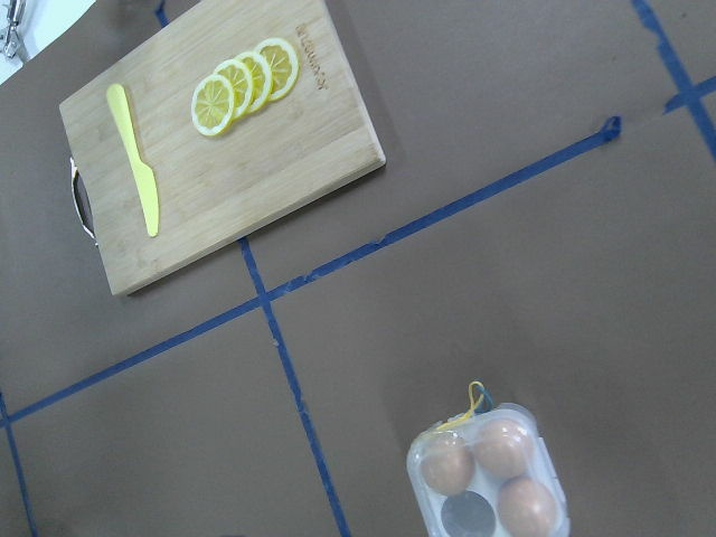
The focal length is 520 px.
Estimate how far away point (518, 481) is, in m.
0.32
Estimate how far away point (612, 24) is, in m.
0.40
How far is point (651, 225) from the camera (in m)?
0.38
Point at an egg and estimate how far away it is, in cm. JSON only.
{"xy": [526, 502], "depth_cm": 31.5}
